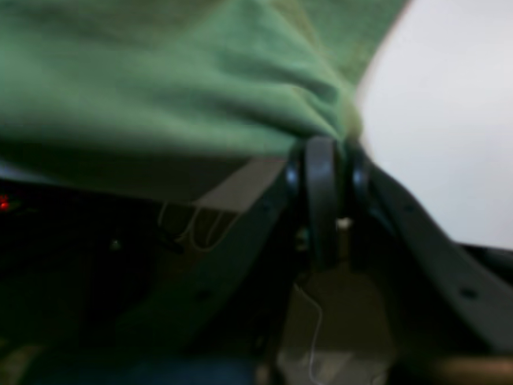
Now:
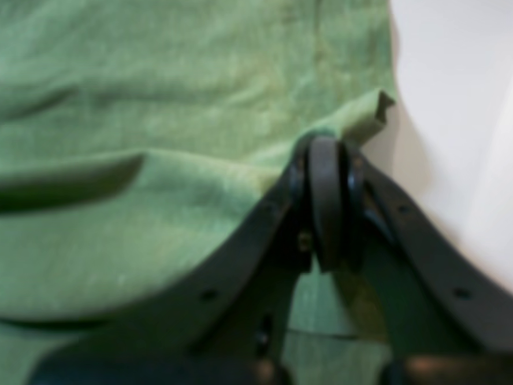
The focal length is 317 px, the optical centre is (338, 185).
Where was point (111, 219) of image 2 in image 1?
out of view
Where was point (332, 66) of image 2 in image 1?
out of view
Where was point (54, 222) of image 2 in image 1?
out of view
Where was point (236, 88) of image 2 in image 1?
out of view
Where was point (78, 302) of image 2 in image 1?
out of view
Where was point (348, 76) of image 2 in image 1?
out of view
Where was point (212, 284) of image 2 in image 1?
on the gripper
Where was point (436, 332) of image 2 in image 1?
on the gripper
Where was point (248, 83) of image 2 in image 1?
out of view
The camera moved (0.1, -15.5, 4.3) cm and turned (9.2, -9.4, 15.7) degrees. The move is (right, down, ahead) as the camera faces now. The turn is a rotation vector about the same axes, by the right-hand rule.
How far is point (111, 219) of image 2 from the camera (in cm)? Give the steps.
Same point in image 1: out of view, so can't triangulate
Depth by eye ≈ 13.6 cm
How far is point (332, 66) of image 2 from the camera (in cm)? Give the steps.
Same point in image 1: out of view, so can't triangulate
Depth by eye ≈ 15.7 cm
